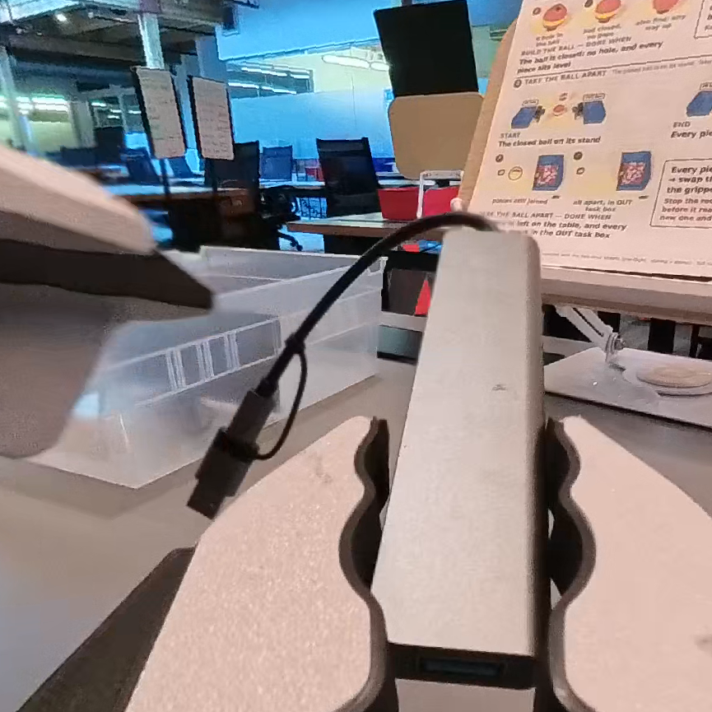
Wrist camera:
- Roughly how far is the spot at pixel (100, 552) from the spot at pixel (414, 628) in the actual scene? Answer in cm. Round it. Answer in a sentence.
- The segment joining the spot at pixel (100, 552) and the spot at pixel (414, 628) has a length of 29cm.
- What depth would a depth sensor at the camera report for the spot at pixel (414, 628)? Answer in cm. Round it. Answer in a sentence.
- From where the picture was taken, the spot at pixel (414, 628) is about 9cm away.
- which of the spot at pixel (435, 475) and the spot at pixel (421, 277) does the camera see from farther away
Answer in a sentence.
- Out of the spot at pixel (435, 475) and the spot at pixel (421, 277), the one further from the camera is the spot at pixel (421, 277).
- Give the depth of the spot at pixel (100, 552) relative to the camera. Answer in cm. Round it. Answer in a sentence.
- From where the picture was taken, the spot at pixel (100, 552) is about 34cm away.
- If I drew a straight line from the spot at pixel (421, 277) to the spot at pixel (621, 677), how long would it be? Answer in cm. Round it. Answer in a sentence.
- The spot at pixel (421, 277) and the spot at pixel (621, 677) sit about 309cm from each other.
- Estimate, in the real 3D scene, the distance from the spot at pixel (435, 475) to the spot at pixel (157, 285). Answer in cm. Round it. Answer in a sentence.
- The segment joining the spot at pixel (435, 475) and the spot at pixel (157, 285) has a length of 10cm.
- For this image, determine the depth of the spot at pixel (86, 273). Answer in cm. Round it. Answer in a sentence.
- Seen from the camera, the spot at pixel (86, 273) lies at a depth of 19cm.
